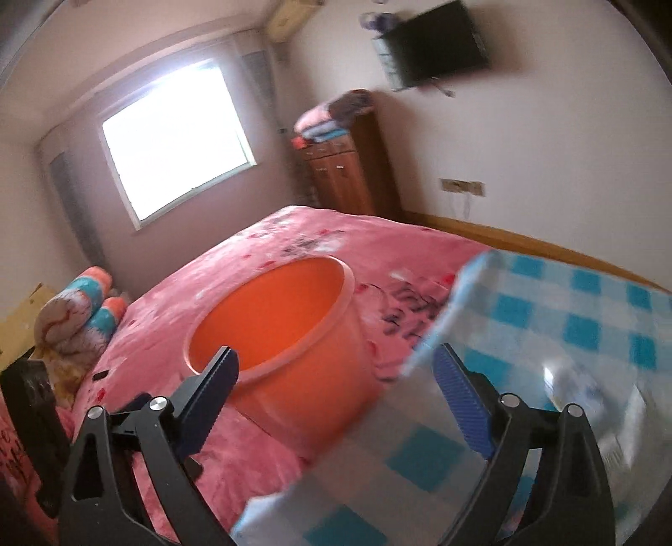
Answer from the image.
[request] Is the spot at (242, 354) less than 80 cm out from the lens?
[a] Yes
[b] No
[reply] a
[request] At what distance from the camera does the spot at (435, 116) appear?
[a] 131.9 cm
[b] 1195.8 cm
[c] 573.5 cm
[d] 275.1 cm
[reply] a
[request] By how much does the camera's distance to the spot at (351, 190) exceed its distance to the spot at (352, 278)?
[a] 182.9 cm
[b] 355.1 cm
[reply] a
[request] For this image, determine the depth of the spot at (512, 279).
[a] 54.4 cm
[b] 33.7 cm
[c] 20.9 cm
[d] 12.9 cm
[reply] b
[request] I'm trying to figure out if the spot at (341, 315) or the spot at (484, 342) is closer to the camera. Which?
[a] the spot at (484, 342)
[b] the spot at (341, 315)
[reply] b
[request] If you measured straight from the spot at (242, 354) to the spot at (352, 278) with a ruler, what would you get?
[a] 2.3 cm
[b] 9.7 cm
[c] 20.2 cm
[d] 4.7 cm
[reply] c
